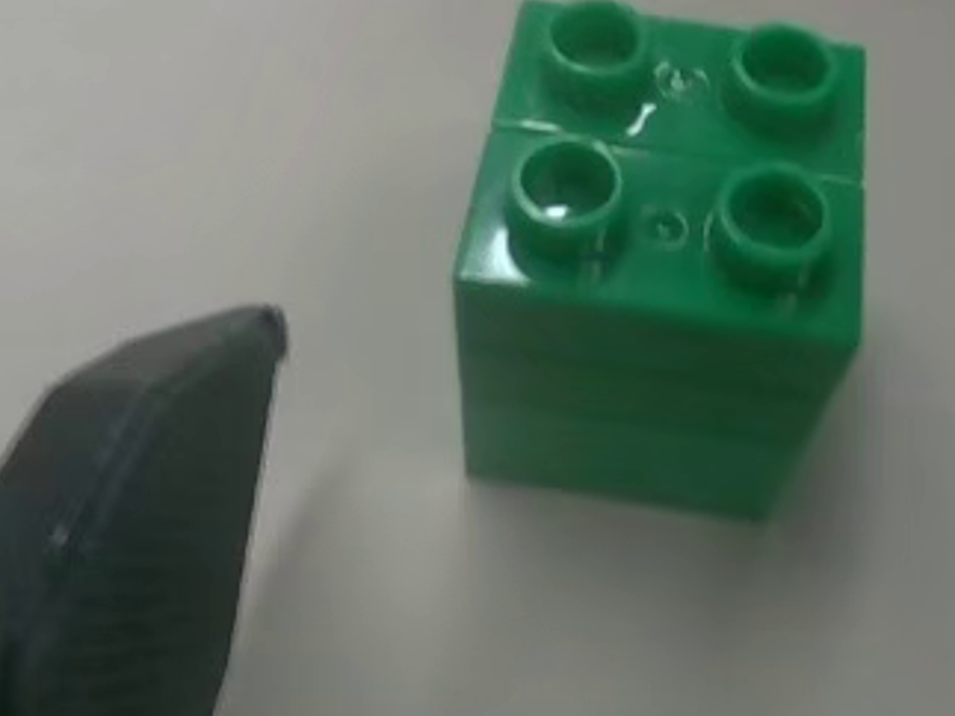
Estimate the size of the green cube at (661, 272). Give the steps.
Actual size ≈ 4.4 cm
Edges: (629, 499), (698, 21)
Size in the image = √((698 − 629)² + (499 − 21)²) = 483 px
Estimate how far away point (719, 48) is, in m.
0.102
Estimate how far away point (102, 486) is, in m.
0.066
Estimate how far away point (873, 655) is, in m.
0.103
